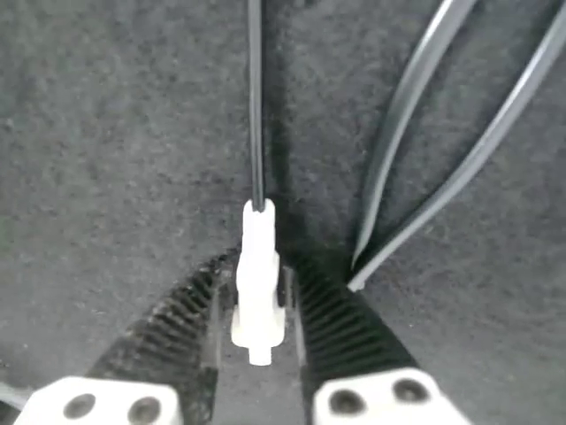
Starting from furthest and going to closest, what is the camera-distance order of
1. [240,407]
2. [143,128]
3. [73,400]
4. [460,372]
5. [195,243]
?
[240,407] → [460,372] → [195,243] → [143,128] → [73,400]

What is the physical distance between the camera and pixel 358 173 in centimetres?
9.8

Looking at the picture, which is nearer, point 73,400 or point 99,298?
point 73,400

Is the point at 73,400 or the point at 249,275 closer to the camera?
the point at 73,400

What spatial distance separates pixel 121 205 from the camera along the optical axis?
4.55 inches

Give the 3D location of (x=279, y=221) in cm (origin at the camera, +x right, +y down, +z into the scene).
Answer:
(0.1, 0.4, 11.1)

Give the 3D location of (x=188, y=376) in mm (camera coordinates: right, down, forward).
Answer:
(-18, 34, 81)

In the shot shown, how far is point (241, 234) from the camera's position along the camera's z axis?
0.381 feet

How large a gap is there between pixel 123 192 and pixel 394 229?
0.247 feet

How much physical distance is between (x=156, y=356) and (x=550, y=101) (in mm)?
97

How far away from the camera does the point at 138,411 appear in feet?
0.243

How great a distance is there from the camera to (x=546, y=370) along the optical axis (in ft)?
0.444

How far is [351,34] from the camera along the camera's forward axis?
7.9cm

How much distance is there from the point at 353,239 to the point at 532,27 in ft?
0.204

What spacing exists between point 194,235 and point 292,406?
10.0 cm

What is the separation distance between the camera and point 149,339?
91 mm

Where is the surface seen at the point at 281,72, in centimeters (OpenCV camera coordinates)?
(0.1, -2.8, 8.5)

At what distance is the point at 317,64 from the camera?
0.273ft

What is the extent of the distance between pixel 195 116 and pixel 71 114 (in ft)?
0.105

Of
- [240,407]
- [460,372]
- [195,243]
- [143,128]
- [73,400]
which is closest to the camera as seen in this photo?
[73,400]

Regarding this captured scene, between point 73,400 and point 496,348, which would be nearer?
point 73,400

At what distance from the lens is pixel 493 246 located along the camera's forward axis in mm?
106

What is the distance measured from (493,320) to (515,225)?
38 mm
